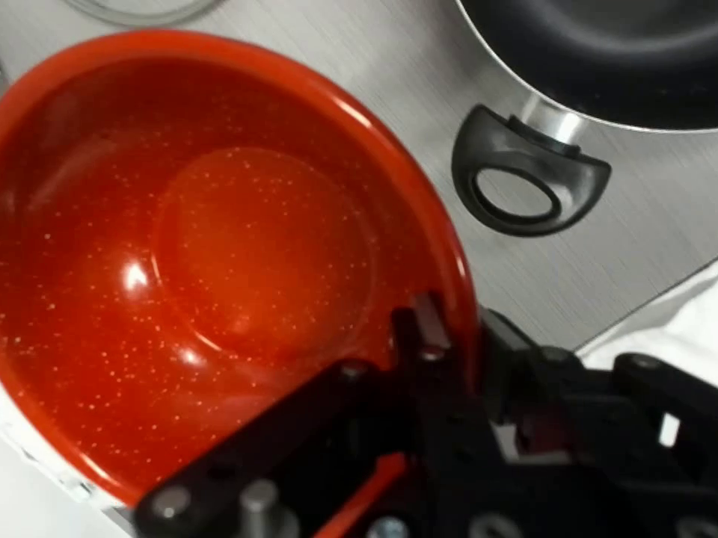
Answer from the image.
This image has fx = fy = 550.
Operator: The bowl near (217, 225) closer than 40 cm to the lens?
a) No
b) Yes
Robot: b
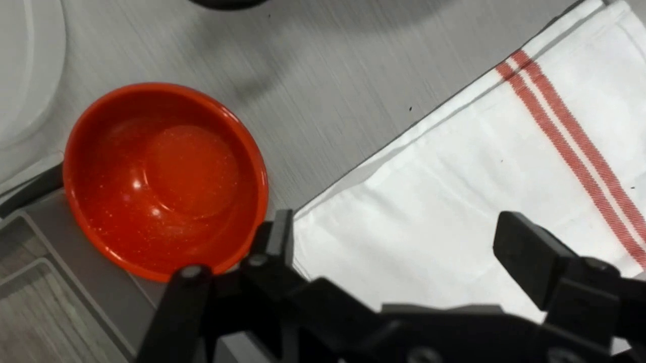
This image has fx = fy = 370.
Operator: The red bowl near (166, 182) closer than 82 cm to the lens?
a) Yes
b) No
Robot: a
